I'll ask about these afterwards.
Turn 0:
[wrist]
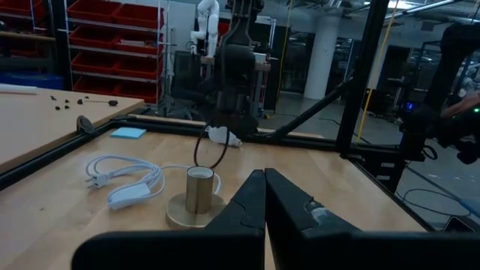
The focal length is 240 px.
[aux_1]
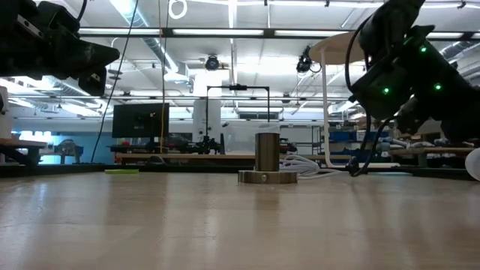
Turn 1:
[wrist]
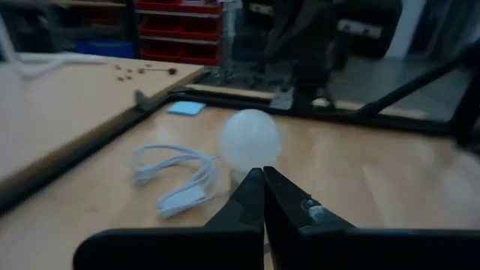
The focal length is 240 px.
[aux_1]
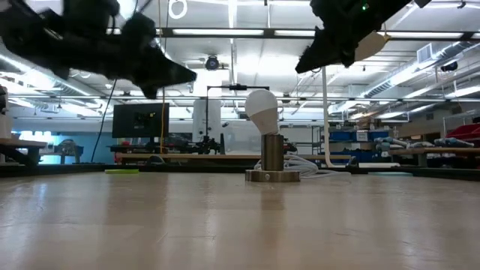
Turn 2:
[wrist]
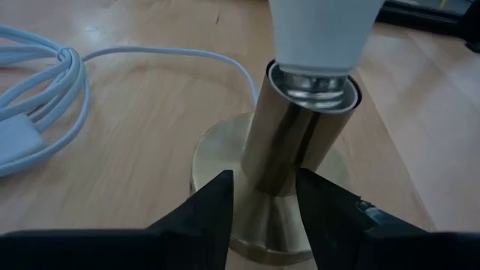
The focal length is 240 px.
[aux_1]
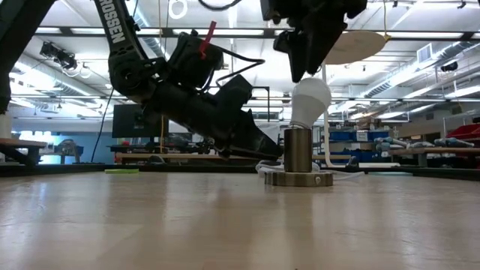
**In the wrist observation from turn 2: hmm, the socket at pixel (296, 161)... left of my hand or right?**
right

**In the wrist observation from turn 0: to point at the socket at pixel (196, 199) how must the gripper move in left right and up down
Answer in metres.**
0.081 meters left; 0.166 meters down

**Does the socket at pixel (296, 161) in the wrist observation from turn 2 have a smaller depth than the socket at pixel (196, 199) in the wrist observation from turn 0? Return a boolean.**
true

